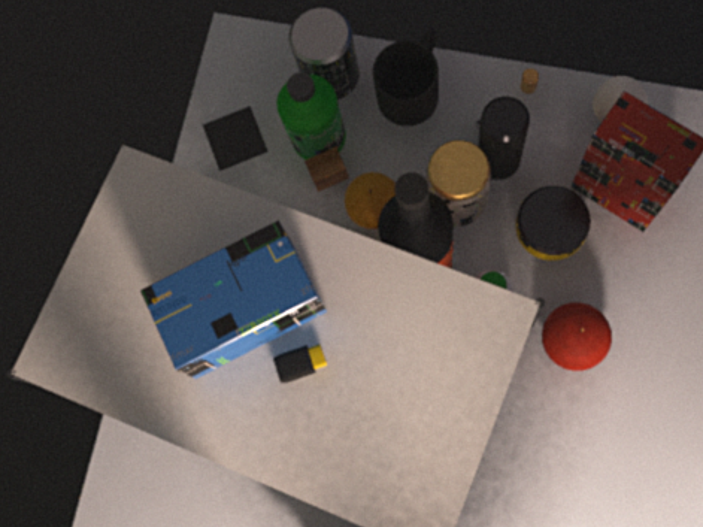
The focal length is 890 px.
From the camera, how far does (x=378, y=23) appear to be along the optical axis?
1.850 meters

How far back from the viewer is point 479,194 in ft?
3.266

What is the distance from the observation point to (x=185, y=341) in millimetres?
744

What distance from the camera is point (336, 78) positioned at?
107.9 centimetres

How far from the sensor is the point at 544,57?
5.892 ft

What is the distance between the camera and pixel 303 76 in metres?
0.988

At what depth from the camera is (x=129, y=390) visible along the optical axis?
805 mm

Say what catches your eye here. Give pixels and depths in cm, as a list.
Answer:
- can [552,223]: 103.8 cm
- jar [460,179]: 98.3 cm
- bottle [418,221]: 83.4 cm
- box [233,300]: 74.8 cm

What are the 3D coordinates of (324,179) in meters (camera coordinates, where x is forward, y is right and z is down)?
(1.084, -0.032, -0.101)

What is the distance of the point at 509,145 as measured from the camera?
98.0 cm

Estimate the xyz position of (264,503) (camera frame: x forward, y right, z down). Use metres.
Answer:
(1.029, -0.100, 0.277)

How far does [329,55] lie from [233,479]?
1.651 ft
